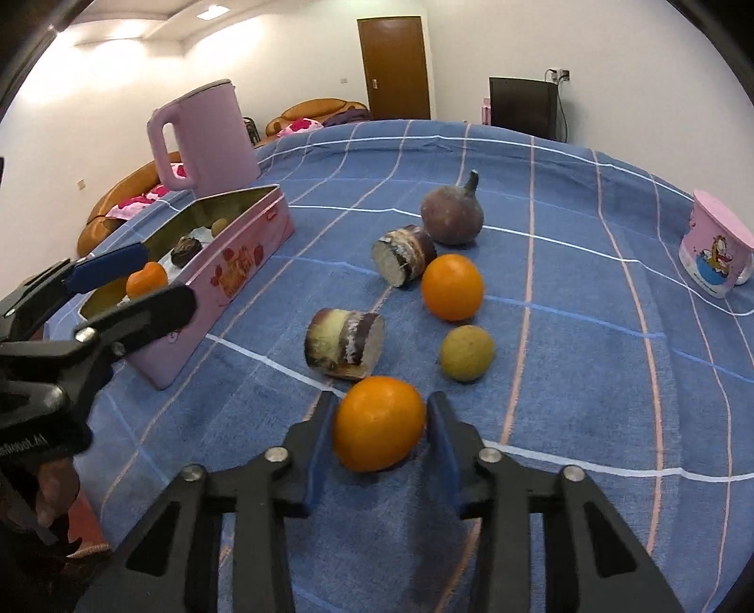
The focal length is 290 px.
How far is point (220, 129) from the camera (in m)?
0.346
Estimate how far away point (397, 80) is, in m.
3.020
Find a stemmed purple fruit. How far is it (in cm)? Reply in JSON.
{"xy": [453, 215], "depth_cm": 18.9}
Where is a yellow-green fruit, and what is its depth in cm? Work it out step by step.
Position in the image: (468, 354)
Edges: (453, 380), (480, 326)
Span in the image = √((480 - 453)² + (380 - 326)²) = 60 px
True span ≈ 2.8 cm
Depth = focal length · true span / span in the image = 290 · 2.8 / 60 = 13.5 cm
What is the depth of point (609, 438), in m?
0.098
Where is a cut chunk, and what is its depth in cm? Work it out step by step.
Position in the image: (344, 343)
Edges: (341, 380), (346, 309)
Span in the image = √((346 - 341)² + (380 - 309)²) = 71 px
True span ≈ 3.2 cm
Depth = focal length · true span / span in the image = 290 · 3.2 / 71 = 13.1 cm
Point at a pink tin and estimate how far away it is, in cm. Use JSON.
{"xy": [226, 274], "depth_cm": 19.2}
